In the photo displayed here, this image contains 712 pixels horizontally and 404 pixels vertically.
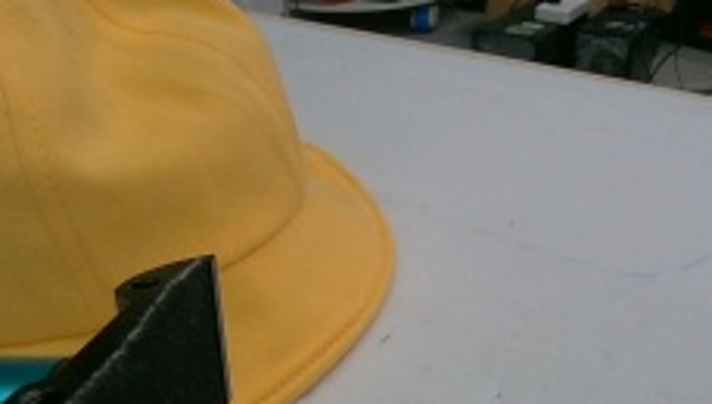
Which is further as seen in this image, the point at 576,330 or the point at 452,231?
the point at 452,231

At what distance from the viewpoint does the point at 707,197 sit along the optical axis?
28.2 centimetres

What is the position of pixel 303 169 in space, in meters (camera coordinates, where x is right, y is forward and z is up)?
(-0.017, 0.229, 0.010)

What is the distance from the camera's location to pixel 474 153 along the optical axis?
332 millimetres

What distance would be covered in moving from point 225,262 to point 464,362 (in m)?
0.077

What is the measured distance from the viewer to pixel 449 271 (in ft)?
0.801

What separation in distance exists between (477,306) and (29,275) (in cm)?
13.4

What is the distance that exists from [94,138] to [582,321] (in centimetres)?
15.5

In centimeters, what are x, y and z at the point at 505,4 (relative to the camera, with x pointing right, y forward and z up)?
(57.1, 259.8, 74.6)

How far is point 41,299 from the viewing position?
17.9 centimetres

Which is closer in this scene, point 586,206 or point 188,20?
point 188,20

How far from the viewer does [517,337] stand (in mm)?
210

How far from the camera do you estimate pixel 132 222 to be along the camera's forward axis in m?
0.177

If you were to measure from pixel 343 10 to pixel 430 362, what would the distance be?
2722mm

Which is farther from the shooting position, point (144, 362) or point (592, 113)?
point (592, 113)

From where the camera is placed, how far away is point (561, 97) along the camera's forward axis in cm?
39.4

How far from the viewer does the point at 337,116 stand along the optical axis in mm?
384
